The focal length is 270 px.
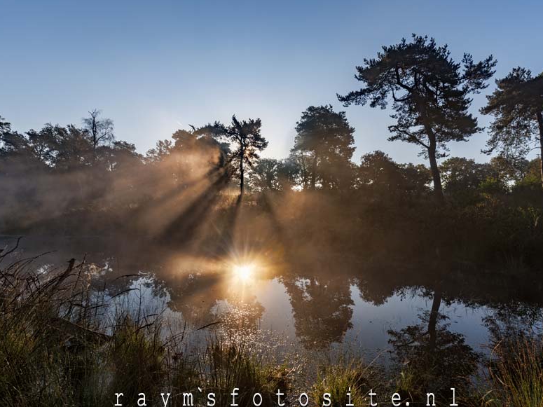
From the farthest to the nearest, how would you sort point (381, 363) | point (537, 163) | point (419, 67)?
point (537, 163) → point (419, 67) → point (381, 363)

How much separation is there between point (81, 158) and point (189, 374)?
4493cm

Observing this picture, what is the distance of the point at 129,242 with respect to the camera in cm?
2273

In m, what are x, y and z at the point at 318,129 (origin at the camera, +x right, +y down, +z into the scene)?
(5.25, -8.06, 29.91)

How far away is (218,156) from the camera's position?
31.3m

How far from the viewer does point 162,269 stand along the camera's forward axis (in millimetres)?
12760

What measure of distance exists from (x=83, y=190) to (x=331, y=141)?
3102cm

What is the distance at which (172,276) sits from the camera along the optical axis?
37.3 ft

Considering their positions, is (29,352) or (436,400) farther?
(436,400)

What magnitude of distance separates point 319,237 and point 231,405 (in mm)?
14207

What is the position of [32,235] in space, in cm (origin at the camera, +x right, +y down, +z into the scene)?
(-2195, 299, 2670)

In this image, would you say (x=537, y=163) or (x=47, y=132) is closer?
(x=537, y=163)

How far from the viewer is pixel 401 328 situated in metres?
5.87

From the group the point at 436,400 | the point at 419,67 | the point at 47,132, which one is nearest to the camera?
the point at 436,400

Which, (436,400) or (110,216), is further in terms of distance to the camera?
(110,216)

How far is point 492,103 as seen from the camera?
21278 mm

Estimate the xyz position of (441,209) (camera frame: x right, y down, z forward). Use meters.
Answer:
(8.55, 0.32, 13.32)

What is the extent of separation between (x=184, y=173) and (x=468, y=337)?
31.3 meters

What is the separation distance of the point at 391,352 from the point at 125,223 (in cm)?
2703

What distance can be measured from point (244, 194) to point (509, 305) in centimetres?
2720

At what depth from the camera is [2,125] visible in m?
47.3

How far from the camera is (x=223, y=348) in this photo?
3.60 metres

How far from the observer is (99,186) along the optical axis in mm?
36641
